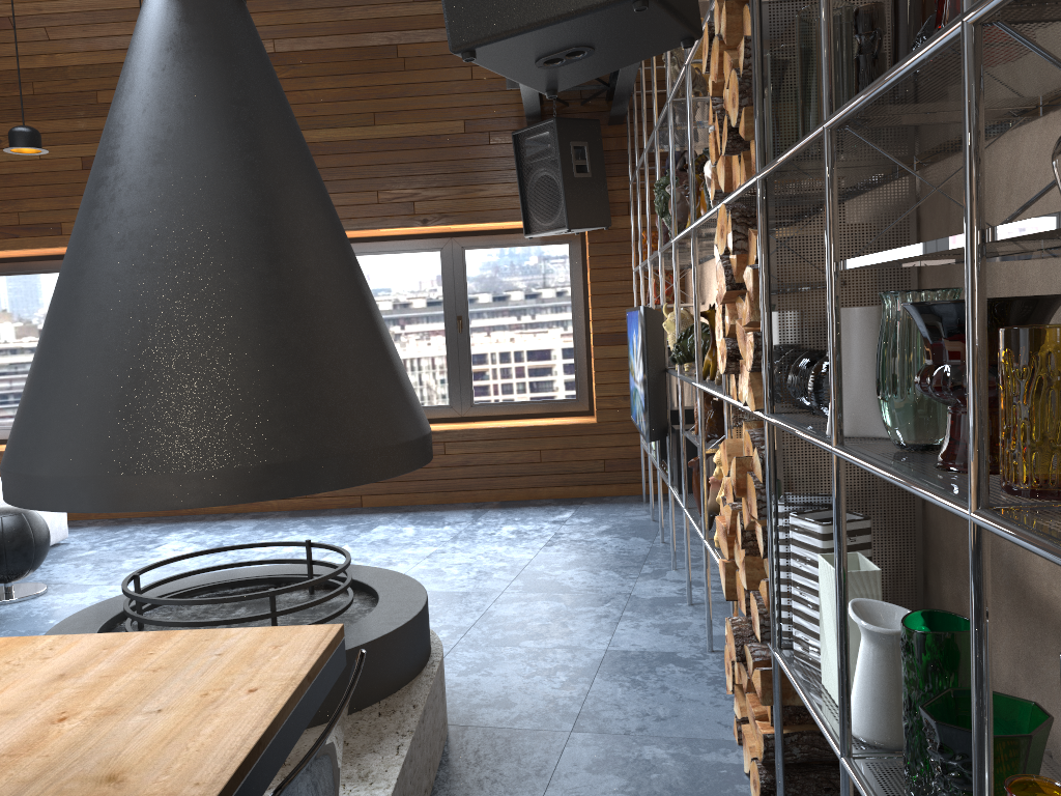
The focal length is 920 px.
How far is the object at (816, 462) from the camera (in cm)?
229.2
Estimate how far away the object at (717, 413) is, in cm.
374.4
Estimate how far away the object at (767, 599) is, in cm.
229.4
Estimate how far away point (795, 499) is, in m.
2.240
